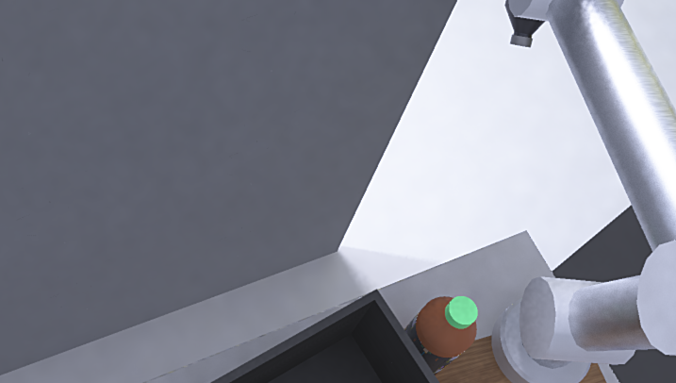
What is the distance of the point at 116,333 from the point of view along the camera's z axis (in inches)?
58.59

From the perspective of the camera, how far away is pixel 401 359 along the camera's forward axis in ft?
2.435

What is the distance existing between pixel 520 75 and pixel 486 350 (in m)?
1.345

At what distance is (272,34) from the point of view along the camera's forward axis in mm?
844

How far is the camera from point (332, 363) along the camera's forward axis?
2.675ft

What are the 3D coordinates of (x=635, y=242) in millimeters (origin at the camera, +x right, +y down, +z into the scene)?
(502, 87, 1213)

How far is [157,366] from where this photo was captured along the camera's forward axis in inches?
57.98

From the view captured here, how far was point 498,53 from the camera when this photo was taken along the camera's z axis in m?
2.080

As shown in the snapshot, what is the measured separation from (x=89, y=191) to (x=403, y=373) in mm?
494

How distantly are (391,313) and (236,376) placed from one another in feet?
0.557

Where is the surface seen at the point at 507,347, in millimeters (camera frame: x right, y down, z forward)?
(197, 181, 831)

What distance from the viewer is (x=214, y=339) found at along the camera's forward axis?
152.3cm

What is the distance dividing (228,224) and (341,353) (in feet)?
1.634

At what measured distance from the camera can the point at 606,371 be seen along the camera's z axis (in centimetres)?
88.1

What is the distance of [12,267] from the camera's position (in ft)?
3.447

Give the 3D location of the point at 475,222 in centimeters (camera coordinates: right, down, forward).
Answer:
(34.3, 7.6, 179.1)
